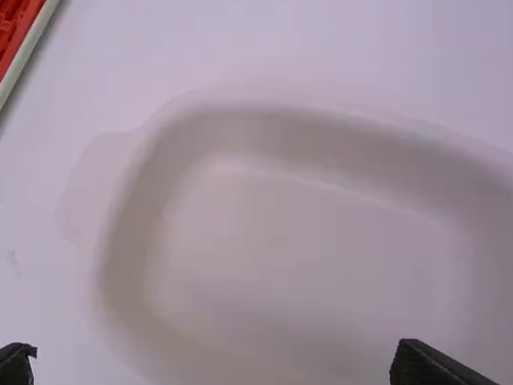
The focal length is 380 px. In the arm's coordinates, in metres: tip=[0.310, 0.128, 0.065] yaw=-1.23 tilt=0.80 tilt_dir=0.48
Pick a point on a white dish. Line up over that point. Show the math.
White dish: at (288, 118)
Where the gripper would land: (244, 360)
Gap right in the image ≈ 0.028 m
Gap up in the image ≈ 0.115 m
Image right, in the arm's axes = (cos(yaw), sin(yaw)) = (cos(-1.23), sin(-1.23)) = (0.334, -0.942)
Image up, in the arm's axes = (-sin(yaw), cos(yaw)) = (0.942, 0.334)
Move = gap right · image right + gap up · image up = 0.028 · (0.334, -0.942) + 0.115 · (0.942, 0.334) = (0.118, 0.012) m
New position = tip + move = (0.310, 0.128) + (0.118, 0.012) = (0.428, 0.140) m
Distance to move = √(0.118² + 0.012²) = 0.119 m
Lined up to begin with (within 0.02 m)? 0.119 ≥ 0.02, so no
